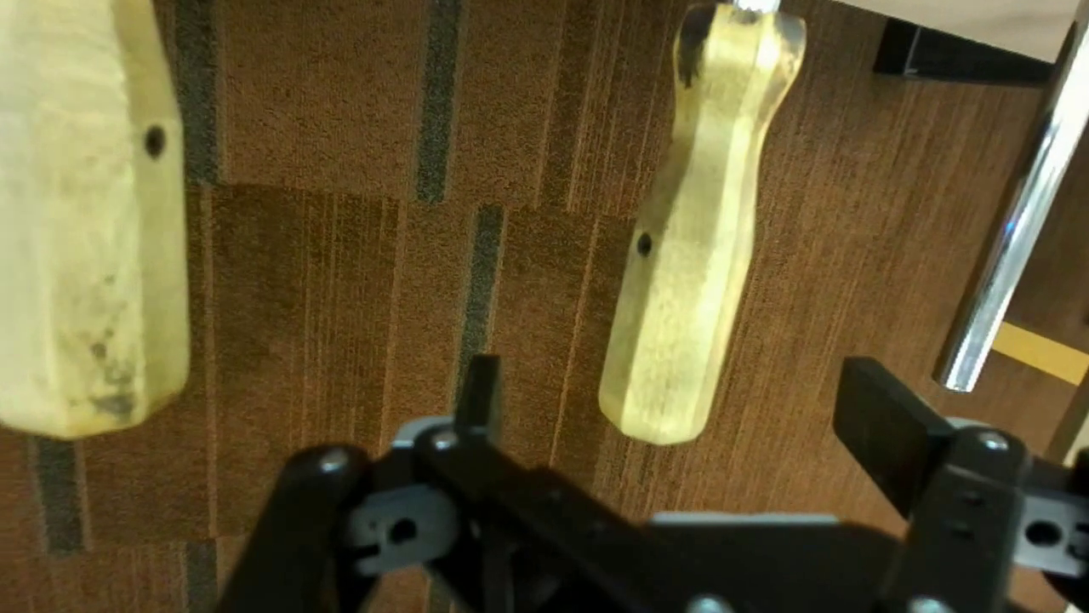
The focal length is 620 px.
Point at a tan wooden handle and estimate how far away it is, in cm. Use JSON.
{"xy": [693, 256], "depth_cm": 17.3}
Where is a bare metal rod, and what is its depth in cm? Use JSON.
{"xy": [1021, 212], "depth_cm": 24.0}
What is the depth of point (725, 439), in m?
1.27
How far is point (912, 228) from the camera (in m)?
1.25
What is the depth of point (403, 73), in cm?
87.8
